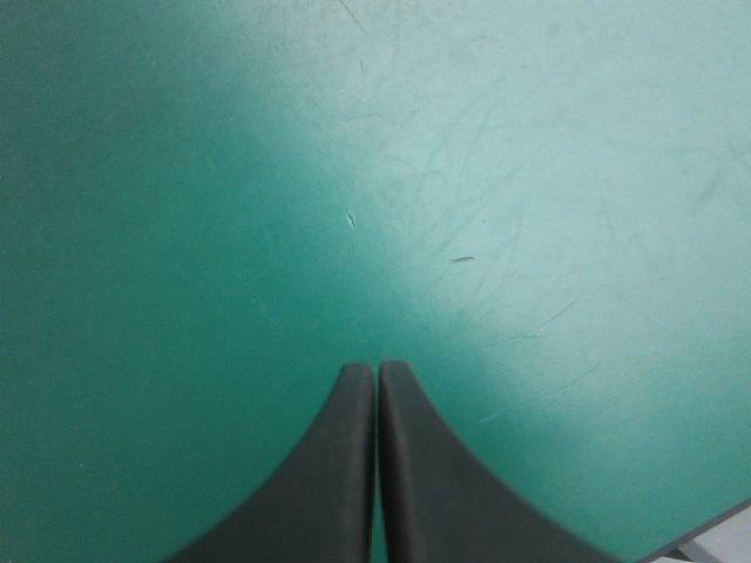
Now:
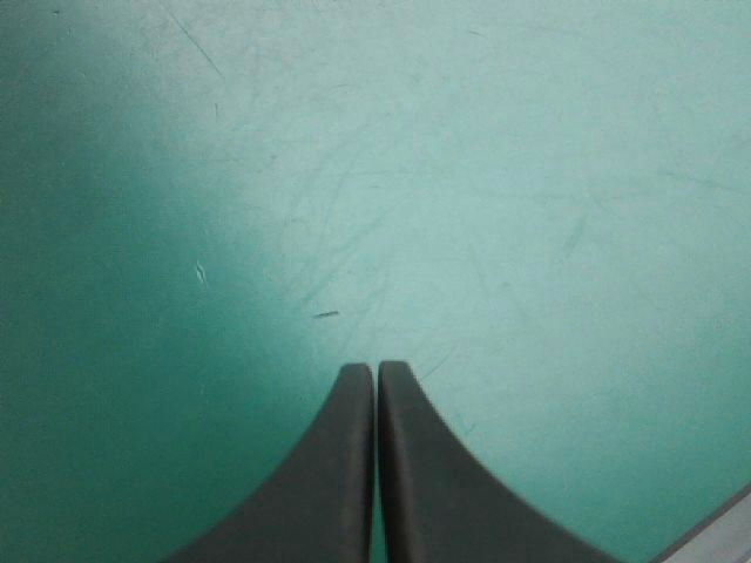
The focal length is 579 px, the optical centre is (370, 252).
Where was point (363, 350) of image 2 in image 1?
[495, 292]
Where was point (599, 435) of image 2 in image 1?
[719, 378]
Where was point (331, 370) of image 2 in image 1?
[466, 308]
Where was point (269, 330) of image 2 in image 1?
[410, 271]
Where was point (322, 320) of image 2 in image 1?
[458, 264]
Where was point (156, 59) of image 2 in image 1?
[306, 18]
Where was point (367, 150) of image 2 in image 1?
[503, 104]
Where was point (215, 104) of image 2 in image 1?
[359, 62]
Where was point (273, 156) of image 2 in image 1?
[414, 111]
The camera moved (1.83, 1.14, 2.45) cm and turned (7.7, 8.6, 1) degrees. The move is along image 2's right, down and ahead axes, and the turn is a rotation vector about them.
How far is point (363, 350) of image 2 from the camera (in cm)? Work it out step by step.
In image 1: (495, 292)
Lens distortion: small
With the camera's turn undone = (495, 292) rotated by (-7.7, -8.6, -1) degrees = (409, 368)
Parallax in x = 409 - 363 = 46 px
Pixels from centre = 409 - 370 = 39 px
Depth = (focal length × move right - pixels from centre × move ahead) / parallax = (579 × 1.83 - 39 × 2.45) / 46 = (1059.57 - 95.55) / 46 = 964.02 / 46 = 21.0 cm
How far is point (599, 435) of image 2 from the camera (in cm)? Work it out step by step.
In image 1: (719, 378)
Lens distortion: small
With the camera's turn undone = (719, 378) rotated by (-7.7, -8.6, -1) degrees = (622, 444)
Parallax in x = 622 - 599 = 23 px
Pixels from centre = 622 - 370 = 252 px
Depth = (focal length × move right - pixels from centre × move ahead) / parallax = (579 × 1.83 - 252 × 2.45) / 23 = (1059.57 - 617.4) / 23 = 442.17 / 23 = 19.2 cm
